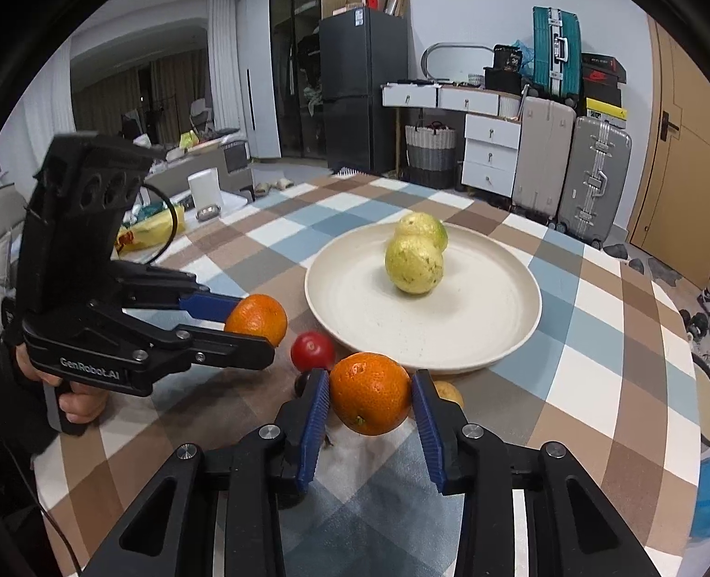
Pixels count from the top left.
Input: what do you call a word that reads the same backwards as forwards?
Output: It's called a palindrome.
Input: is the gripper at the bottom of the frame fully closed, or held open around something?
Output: It's held partly open around an orange fruit.
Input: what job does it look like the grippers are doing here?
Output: Picking up fruit, likely to put on the plate.
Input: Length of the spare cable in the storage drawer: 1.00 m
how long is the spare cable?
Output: The spare cable is 1.00 m long.
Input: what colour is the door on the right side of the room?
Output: The door is light brown.
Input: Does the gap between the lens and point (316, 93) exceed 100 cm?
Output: yes
